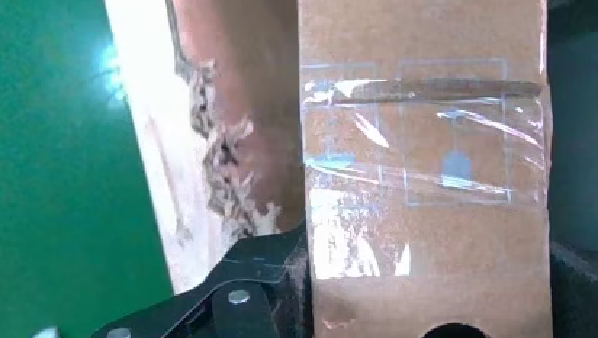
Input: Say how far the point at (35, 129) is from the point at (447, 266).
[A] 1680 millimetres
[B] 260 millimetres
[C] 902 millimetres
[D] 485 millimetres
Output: [D]
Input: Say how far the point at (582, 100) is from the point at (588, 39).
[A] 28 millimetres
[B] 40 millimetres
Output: [B]
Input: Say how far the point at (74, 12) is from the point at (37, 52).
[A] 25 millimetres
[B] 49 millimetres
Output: [B]
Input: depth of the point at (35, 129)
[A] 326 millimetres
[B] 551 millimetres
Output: [B]
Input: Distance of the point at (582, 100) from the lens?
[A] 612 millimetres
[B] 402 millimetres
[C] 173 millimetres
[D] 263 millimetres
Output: [B]
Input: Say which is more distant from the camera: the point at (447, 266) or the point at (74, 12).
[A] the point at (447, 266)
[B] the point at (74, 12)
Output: [B]
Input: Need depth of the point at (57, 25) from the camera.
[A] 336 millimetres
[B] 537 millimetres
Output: [B]
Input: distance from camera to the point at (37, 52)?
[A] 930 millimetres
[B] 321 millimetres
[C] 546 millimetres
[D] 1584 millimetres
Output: [C]
